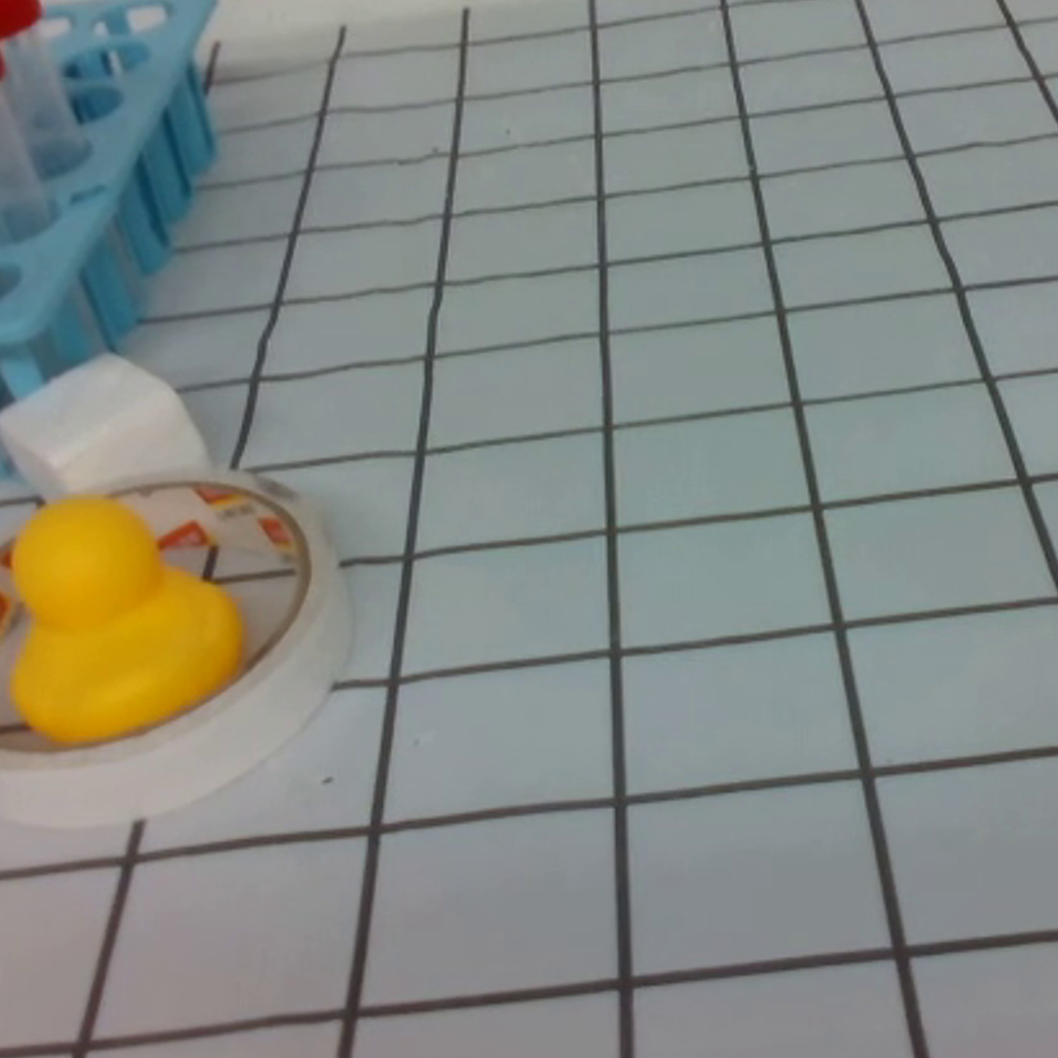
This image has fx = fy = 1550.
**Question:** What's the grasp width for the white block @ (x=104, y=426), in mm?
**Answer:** 41

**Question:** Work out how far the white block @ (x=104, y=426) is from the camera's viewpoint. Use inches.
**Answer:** 14.5

